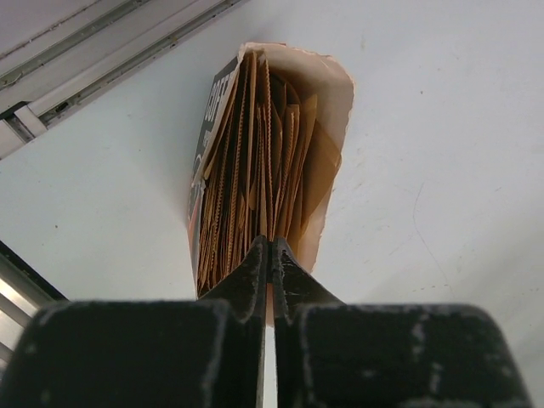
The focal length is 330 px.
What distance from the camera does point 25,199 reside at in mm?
240

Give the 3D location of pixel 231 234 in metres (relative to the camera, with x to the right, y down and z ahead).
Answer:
(-0.023, 0.014, 0.175)

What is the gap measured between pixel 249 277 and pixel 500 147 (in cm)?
37.5

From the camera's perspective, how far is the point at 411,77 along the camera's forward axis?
0.305 metres

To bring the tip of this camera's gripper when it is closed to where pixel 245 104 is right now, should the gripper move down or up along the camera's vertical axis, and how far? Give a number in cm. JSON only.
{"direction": "up", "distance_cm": 6.6}

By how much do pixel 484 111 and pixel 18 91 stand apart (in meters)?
0.419

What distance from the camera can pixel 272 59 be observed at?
16.2 centimetres

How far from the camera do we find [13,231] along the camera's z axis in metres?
0.243

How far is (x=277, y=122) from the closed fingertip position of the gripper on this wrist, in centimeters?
6.4

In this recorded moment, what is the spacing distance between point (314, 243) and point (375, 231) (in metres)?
0.187

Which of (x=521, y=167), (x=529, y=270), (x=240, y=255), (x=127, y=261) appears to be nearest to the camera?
(x=240, y=255)

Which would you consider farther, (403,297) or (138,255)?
(403,297)

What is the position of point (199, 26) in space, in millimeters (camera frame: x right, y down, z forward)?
(-57, -136, 250)

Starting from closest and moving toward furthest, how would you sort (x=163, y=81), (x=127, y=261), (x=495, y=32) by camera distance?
(x=163, y=81)
(x=127, y=261)
(x=495, y=32)

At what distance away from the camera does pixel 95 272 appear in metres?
0.269

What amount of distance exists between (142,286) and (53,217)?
0.291ft

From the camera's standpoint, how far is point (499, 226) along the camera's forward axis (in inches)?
15.54

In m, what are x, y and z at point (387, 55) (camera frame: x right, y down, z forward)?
(0.099, -0.134, 0.292)

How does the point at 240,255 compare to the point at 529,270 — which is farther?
the point at 529,270

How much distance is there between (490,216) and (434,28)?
221 millimetres

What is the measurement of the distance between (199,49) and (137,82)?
52 mm

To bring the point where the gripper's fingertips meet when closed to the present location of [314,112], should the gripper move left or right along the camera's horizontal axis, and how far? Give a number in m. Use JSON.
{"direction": "right", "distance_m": 0.022}

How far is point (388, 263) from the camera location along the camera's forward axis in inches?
14.10

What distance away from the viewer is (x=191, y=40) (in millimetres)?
244

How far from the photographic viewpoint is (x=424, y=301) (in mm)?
392

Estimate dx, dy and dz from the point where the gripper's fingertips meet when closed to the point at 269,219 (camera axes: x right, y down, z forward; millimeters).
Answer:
(-1, -11, 25)
